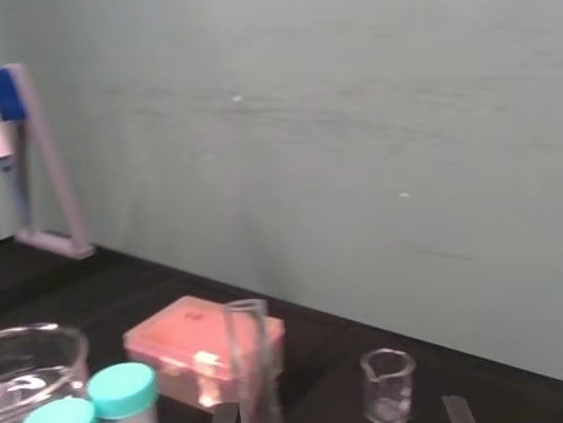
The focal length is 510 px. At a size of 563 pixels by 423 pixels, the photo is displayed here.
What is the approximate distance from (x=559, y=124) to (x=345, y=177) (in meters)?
0.327

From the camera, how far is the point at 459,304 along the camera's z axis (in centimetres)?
77.7

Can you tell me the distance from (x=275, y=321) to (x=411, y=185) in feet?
1.298

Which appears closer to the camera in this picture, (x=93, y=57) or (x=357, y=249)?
(x=357, y=249)

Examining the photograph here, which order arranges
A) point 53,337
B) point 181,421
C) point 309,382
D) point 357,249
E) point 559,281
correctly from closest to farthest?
point 53,337
point 181,421
point 309,382
point 559,281
point 357,249

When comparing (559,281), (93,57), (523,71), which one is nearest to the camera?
(523,71)

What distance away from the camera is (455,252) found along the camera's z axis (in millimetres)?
755

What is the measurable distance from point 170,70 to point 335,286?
0.516 meters

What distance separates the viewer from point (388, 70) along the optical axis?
0.735 m

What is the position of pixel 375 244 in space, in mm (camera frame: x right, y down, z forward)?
(157, 55, 837)

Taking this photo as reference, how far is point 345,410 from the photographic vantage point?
417 mm

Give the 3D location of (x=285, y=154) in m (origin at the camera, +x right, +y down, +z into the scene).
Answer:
(0.007, -0.099, 0.891)

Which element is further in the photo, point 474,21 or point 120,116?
point 120,116

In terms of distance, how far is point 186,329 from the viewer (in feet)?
1.487

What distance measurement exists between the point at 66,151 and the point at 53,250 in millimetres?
565

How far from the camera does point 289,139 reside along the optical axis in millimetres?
876

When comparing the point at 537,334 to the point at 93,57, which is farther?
the point at 93,57

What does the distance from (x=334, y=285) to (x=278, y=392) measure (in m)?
0.483

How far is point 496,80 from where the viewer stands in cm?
65.1

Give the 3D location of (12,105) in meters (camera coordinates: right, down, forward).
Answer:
(-0.365, -0.144, 0.715)

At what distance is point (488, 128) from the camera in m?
0.673

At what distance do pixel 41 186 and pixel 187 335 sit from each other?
1.072m

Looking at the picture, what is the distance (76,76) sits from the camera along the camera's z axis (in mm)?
1172
